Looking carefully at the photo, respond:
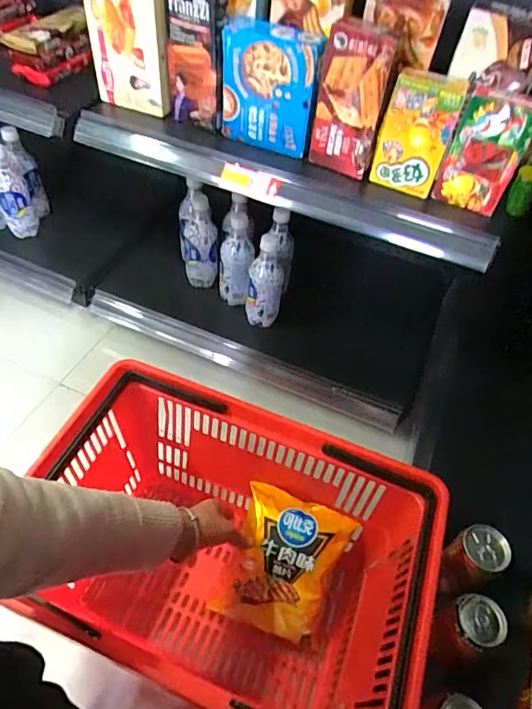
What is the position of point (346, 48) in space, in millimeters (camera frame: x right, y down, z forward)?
(106, -402, 641)

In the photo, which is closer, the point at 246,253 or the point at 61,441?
the point at 61,441

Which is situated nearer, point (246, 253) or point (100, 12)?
point (100, 12)

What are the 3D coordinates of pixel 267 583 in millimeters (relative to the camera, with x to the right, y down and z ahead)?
(2, 322, 687)

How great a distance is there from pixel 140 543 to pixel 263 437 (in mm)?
225

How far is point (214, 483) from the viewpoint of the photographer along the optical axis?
776 mm

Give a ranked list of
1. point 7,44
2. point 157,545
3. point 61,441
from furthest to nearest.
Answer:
point 7,44 > point 61,441 > point 157,545

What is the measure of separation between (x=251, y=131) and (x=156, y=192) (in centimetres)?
44.3

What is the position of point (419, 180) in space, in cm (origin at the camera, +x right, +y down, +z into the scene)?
(22.7, -25.6, 72.1)

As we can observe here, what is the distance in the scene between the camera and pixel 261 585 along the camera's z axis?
2.255 feet

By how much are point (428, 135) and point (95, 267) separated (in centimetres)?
85.5

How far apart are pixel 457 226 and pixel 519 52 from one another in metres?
0.221

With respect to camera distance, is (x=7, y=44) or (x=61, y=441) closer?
(x=61, y=441)

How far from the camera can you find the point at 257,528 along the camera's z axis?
69.4cm

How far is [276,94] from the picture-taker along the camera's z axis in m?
0.712

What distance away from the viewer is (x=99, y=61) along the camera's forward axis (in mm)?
771

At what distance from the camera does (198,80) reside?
733 millimetres

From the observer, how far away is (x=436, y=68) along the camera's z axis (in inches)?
26.50

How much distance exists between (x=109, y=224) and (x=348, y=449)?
84.7 centimetres

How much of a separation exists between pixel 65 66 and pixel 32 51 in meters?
0.054

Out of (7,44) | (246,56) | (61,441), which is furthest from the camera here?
(7,44)

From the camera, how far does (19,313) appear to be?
3.499 ft

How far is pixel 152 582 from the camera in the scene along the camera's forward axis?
736mm
